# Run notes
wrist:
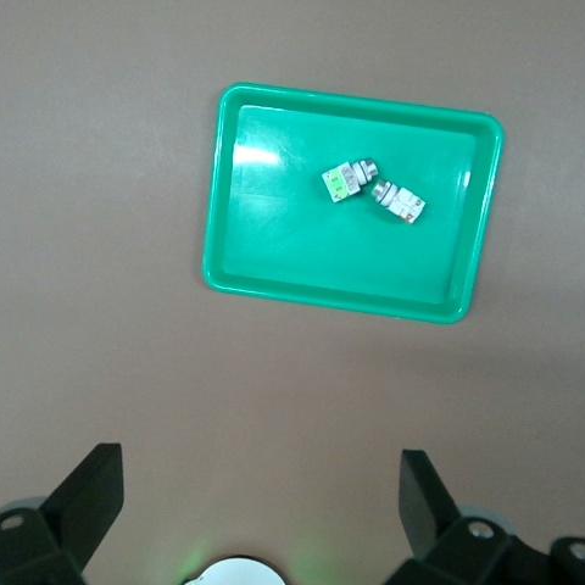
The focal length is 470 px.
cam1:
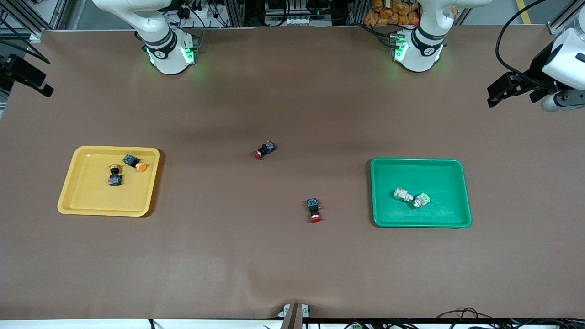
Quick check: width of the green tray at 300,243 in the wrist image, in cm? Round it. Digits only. 34
